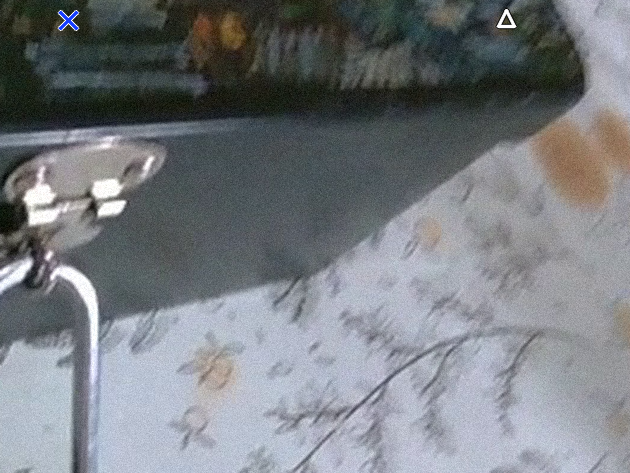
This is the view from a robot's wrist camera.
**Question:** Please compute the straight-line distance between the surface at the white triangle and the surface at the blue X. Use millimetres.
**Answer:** 96 mm

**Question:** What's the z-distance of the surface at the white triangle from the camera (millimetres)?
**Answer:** 186 mm

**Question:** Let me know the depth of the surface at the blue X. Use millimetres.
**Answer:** 118 mm

